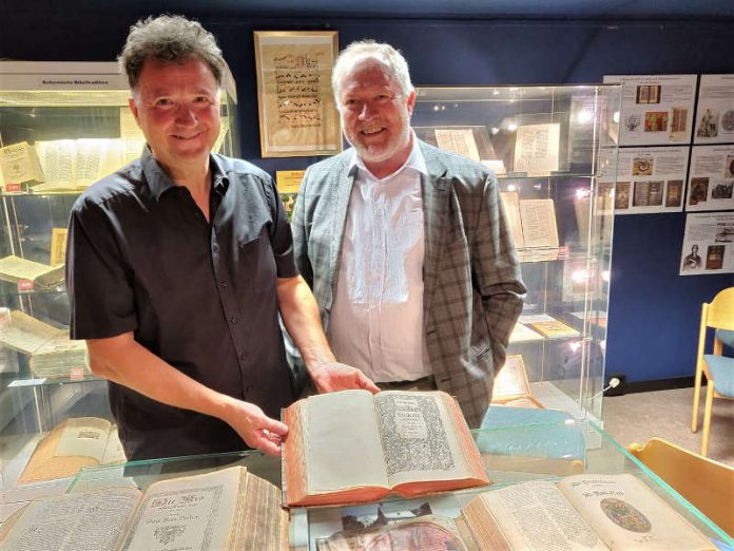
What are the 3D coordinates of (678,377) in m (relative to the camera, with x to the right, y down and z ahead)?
(2.46, 0.80, 4.08)

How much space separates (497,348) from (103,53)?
251 cm

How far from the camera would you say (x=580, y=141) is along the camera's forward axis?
8.43ft

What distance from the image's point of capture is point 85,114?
211cm

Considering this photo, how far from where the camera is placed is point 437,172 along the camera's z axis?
1.79 meters

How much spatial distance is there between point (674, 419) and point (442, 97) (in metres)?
2.82

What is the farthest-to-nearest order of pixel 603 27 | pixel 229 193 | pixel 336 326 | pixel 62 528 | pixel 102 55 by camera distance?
pixel 603 27, pixel 102 55, pixel 336 326, pixel 229 193, pixel 62 528

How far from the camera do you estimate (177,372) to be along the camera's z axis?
128 centimetres

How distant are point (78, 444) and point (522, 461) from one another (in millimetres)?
2057

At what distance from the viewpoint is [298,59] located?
2.87m

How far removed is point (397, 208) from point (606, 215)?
4.46 ft

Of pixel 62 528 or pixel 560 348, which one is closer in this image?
pixel 62 528

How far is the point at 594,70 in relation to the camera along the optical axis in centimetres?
334

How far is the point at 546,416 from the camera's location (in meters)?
2.55

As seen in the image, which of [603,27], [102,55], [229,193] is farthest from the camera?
[603,27]

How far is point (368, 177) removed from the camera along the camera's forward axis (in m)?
1.85

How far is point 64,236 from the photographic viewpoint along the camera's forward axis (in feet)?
7.22

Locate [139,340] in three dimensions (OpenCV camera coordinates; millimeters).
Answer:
(-605, 173, 1377)

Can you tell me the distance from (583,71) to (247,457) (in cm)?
324

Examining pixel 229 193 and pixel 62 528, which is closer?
pixel 62 528

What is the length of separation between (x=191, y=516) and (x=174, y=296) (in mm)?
656

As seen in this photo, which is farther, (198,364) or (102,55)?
(102,55)

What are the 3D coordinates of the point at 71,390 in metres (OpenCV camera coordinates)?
(-1.36, 0.53, 2.38)
